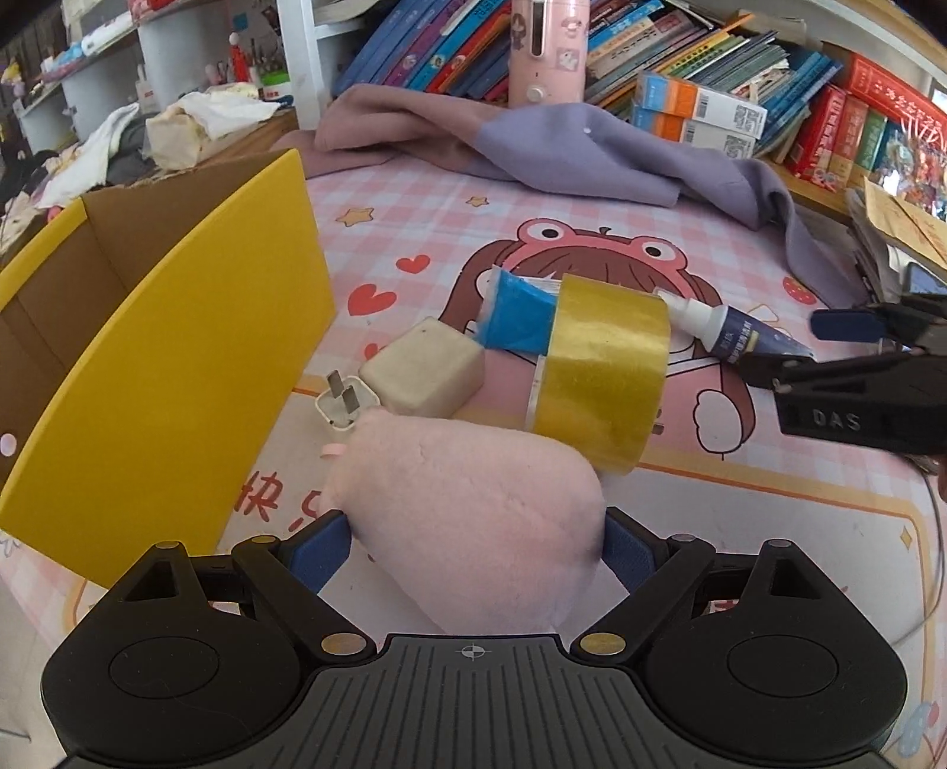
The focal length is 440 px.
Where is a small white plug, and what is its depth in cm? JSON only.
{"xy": [344, 406], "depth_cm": 19.9}
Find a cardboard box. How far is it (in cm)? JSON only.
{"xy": [178, 367], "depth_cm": 14.6}
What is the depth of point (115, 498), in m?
0.118
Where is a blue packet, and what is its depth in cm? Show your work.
Pixel: (518, 317)
Edges: (509, 351), (524, 277)
Apparent size = sqrt((524 - 509)^2 + (351 - 277)^2) = 76 px
Actual size ≈ 4.3 cm
Depth = focal length * actual size / apparent size = 440 * 4.3 / 76 = 24.9 cm
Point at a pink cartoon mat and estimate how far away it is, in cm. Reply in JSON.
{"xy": [740, 509], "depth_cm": 19.4}
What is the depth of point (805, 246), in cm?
31.8
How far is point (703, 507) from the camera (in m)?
0.196
